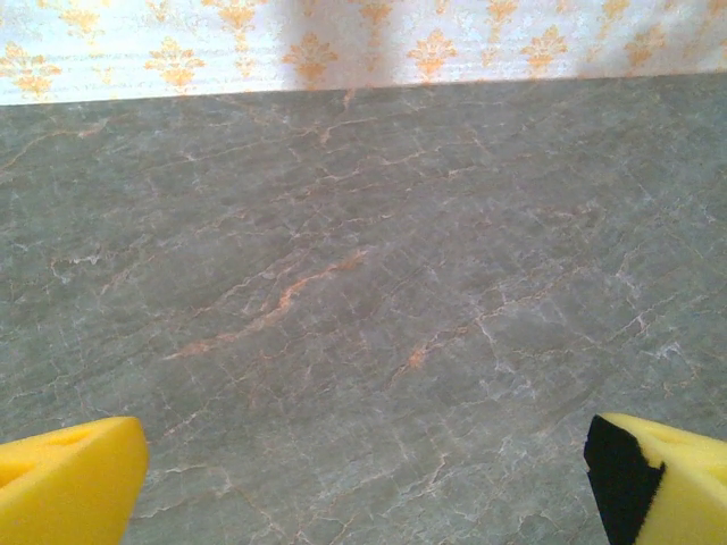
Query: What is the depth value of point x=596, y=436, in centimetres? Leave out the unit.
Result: 9.3
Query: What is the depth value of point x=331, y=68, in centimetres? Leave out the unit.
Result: 50.8
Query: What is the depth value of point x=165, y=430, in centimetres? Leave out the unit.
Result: 29.6
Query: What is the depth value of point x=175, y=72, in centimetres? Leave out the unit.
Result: 47.6
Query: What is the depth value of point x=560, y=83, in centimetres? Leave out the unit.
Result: 56.7
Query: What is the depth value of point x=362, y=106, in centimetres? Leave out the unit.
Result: 51.0
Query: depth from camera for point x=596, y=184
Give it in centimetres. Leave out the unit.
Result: 46.3
